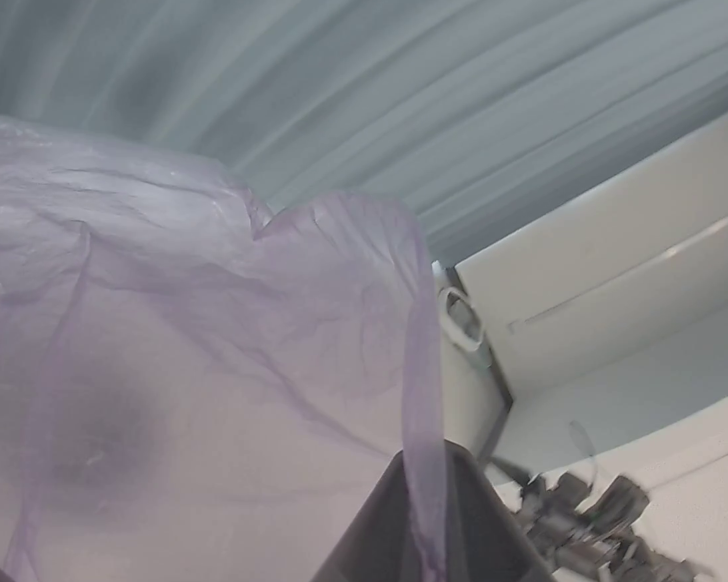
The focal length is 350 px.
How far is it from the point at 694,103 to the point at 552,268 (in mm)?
1344

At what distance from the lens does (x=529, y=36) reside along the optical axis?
590mm

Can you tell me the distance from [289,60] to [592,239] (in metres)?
2.114

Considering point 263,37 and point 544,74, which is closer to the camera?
point 263,37

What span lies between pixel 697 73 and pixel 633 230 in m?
1.147

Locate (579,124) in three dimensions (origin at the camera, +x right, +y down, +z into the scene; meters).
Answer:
(0.762, -0.608, 1.013)

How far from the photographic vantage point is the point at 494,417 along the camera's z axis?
1.997 m

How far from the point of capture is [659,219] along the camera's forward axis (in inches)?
64.34

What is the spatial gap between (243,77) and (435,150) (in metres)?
0.584

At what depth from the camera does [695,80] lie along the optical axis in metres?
0.843

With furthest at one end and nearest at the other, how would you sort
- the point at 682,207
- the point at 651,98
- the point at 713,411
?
the point at 682,207
the point at 651,98
the point at 713,411

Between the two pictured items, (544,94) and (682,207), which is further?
(682,207)

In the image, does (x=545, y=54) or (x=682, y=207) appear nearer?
(x=545, y=54)

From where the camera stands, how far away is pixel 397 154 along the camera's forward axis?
0.940 metres

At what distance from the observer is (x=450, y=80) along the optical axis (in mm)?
668

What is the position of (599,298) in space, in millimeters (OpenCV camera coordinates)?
(1510, 67, 1924)

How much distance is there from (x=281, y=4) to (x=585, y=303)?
7.492 feet

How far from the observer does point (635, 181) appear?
1.697m

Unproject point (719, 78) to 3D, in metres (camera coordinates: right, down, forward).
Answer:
(1.506, -0.927, 0.834)

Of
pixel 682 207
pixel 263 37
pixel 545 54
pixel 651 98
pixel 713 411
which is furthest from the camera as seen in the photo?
pixel 682 207

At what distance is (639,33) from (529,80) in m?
0.364

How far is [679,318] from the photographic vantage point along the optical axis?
161.4cm

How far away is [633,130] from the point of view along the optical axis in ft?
3.900
